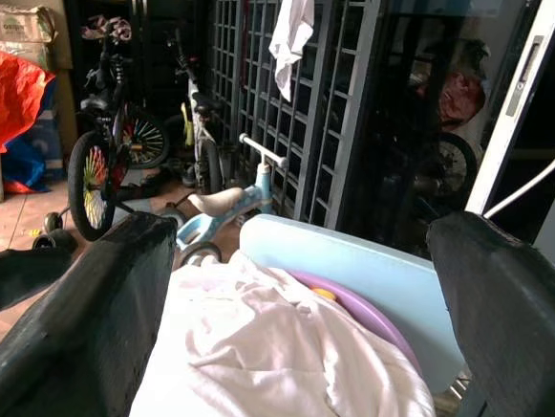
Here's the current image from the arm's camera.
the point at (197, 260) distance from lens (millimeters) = 1299
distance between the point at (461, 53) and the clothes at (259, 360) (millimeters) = 977
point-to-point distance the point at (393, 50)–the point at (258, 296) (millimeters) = 950
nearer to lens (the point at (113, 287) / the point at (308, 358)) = point at (113, 287)
